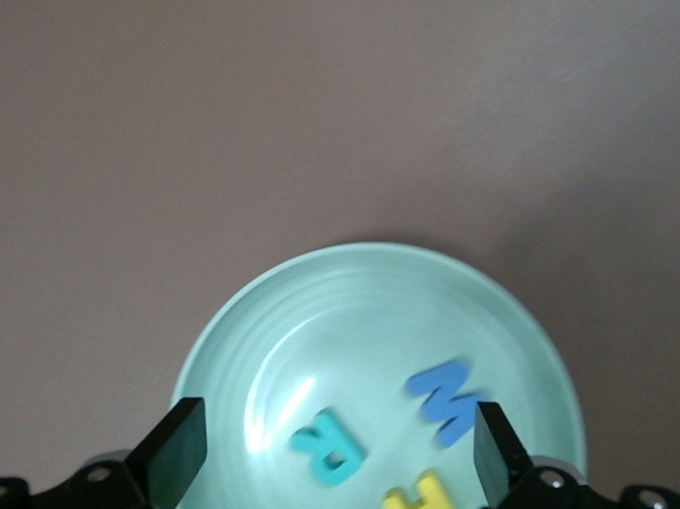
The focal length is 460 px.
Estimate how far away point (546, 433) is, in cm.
22.4
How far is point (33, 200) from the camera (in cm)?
26.8
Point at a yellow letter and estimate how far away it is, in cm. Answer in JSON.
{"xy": [433, 506], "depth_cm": 22.8}
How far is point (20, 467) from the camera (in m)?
0.26
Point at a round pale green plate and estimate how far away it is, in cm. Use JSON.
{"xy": [331, 331], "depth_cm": 24.6}
